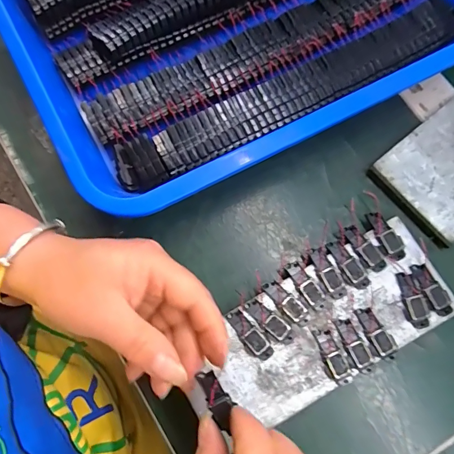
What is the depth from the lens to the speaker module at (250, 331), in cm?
25.9
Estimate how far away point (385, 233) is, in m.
0.27
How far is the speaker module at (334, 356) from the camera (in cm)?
25.7
